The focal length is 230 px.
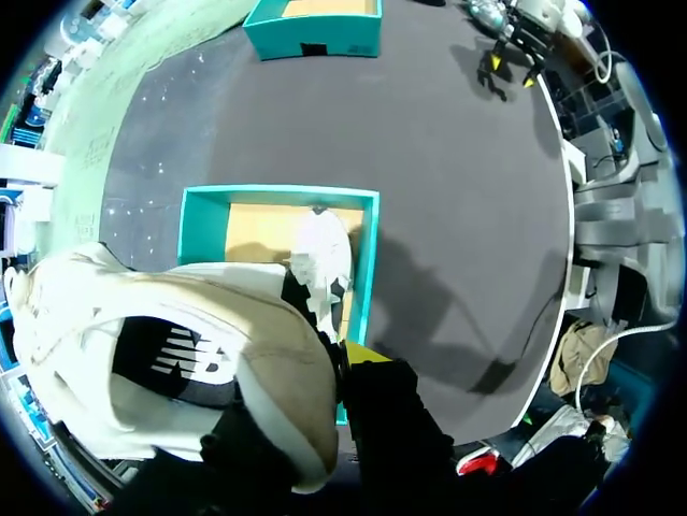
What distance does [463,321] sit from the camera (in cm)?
43.2

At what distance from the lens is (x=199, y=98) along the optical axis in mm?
399

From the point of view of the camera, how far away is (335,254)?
35.6cm

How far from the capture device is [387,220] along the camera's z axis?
42.1 centimetres

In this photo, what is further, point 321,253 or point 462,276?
point 462,276

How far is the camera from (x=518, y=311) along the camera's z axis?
429mm

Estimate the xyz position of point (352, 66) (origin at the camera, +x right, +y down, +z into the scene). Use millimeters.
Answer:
(26, -450, 393)

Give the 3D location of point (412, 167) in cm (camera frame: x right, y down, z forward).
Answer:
(13.7, -17.9, 41.2)

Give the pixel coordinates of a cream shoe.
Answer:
(160, 354)

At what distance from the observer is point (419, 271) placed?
426 mm

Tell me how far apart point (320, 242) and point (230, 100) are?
0.430 m

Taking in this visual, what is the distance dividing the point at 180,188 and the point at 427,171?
554mm

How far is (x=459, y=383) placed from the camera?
0.444 m

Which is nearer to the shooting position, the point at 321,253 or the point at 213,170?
the point at 321,253

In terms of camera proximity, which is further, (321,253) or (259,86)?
(259,86)

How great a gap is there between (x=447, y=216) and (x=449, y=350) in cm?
29.1

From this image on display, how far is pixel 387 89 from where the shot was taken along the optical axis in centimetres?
39.8

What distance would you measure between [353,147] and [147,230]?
0.547m
